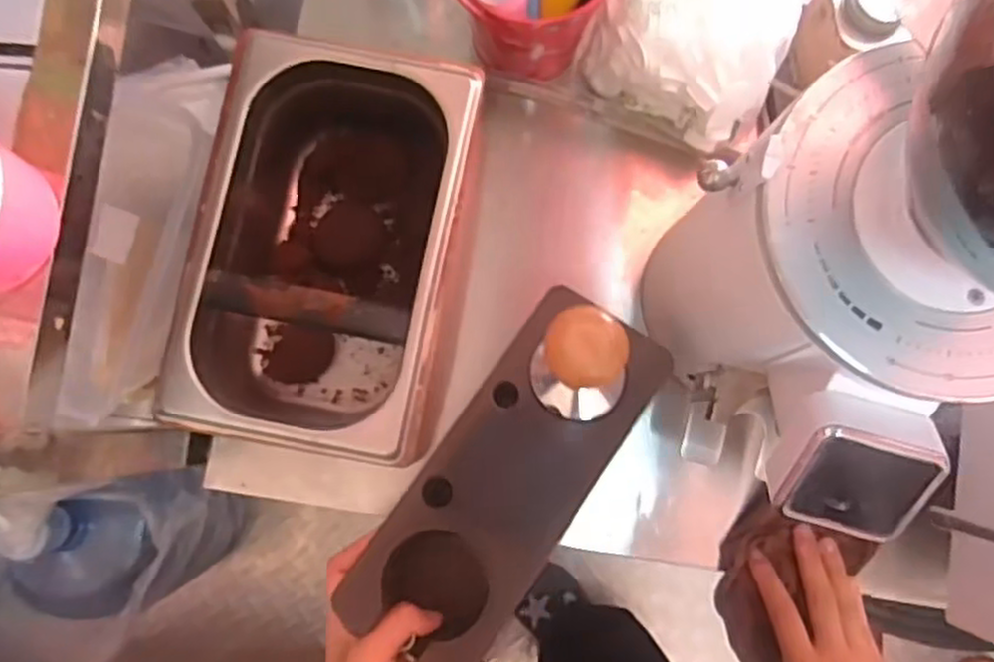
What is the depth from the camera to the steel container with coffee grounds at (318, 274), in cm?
52.6
